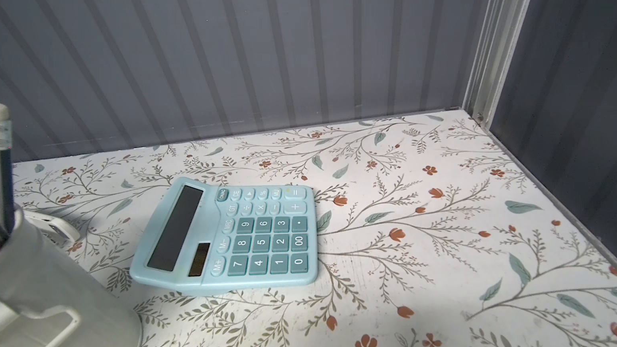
**Question:** Of the pale blue calculator or the white cup, which would a left-moving sweep hit last?
a) the pale blue calculator
b) the white cup
**Answer:** b

**Question:** To give the white cup more sideways clearance from the pale blue calculator, which way should the white cup be slid in the image, left or right?
a) left
b) right
**Answer:** a

